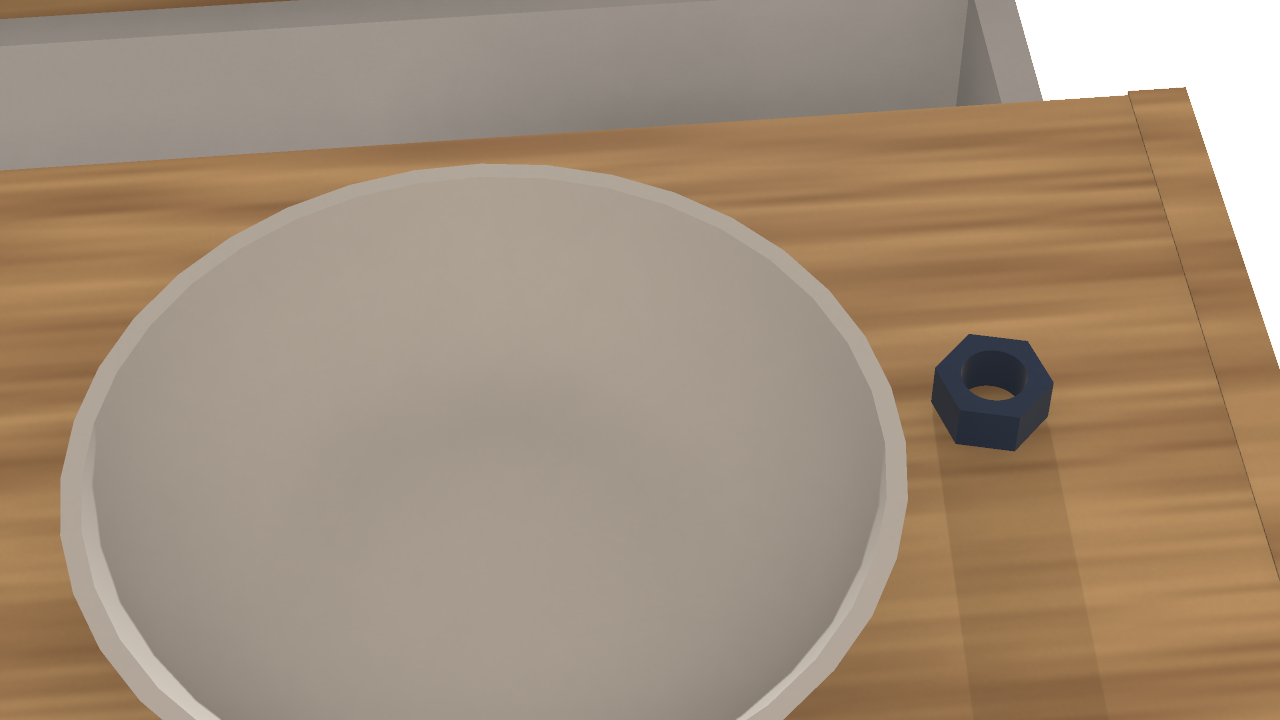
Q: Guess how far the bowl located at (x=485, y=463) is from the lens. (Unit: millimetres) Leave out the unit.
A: 408
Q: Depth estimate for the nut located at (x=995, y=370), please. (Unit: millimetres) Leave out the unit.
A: 420
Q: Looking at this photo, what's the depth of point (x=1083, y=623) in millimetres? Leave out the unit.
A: 392
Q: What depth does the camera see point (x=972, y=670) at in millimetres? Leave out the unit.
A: 387
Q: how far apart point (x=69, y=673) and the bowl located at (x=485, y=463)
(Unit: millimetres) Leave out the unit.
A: 70
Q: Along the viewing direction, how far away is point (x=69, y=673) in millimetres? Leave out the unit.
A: 387
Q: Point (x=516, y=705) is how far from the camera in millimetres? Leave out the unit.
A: 378
